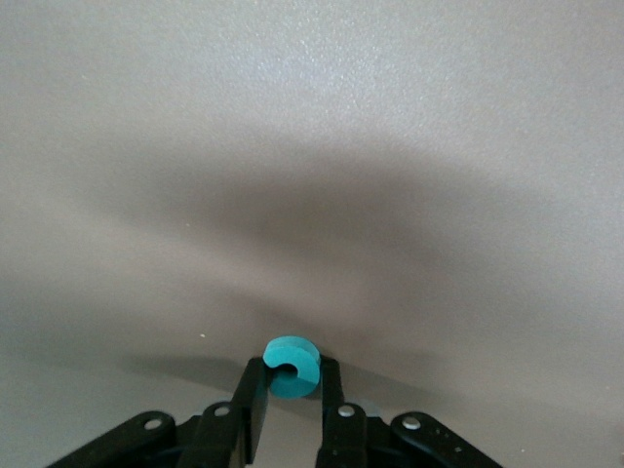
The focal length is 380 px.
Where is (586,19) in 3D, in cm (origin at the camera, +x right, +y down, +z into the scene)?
(8.5, -6.9, 11.7)

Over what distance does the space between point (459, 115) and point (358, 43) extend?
1.62 inches

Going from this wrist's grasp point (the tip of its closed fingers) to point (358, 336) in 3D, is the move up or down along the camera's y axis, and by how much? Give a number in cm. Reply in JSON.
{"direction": "up", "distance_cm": 2.3}

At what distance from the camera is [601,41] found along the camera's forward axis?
0.119m

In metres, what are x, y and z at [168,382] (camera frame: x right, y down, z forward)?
(-0.062, 0.061, 0.159)

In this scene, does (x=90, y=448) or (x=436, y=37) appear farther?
(x=436, y=37)

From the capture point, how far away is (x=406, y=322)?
5.82 inches

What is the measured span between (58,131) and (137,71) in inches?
1.43

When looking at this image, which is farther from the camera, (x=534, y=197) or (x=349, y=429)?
(x=534, y=197)

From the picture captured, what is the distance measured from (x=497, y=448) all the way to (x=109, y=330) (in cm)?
17.2

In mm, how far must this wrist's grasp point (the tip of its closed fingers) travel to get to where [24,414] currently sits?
119

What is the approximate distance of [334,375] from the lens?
0.144 m

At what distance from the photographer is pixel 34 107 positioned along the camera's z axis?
131 mm

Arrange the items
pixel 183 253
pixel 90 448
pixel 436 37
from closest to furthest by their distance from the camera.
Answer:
pixel 90 448 < pixel 436 37 < pixel 183 253

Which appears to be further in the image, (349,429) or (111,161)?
(111,161)

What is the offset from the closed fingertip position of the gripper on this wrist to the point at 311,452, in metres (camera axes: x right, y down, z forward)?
(0.009, 0.033, 0.003)

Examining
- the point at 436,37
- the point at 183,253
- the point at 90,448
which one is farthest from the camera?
the point at 183,253

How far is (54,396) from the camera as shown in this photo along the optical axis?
16.3 cm

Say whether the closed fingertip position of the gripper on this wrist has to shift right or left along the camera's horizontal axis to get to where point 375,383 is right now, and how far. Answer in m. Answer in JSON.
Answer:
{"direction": "right", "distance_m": 0.036}

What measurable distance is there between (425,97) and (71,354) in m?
0.171

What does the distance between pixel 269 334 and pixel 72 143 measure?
101 mm

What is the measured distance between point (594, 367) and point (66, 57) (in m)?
0.227

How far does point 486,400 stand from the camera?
6.16 inches

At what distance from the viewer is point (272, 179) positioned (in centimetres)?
13.5

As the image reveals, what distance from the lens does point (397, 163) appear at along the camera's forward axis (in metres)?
0.131

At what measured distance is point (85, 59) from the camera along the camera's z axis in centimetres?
12.6

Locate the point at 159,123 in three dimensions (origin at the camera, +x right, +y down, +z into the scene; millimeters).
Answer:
(-54, -40, 131)
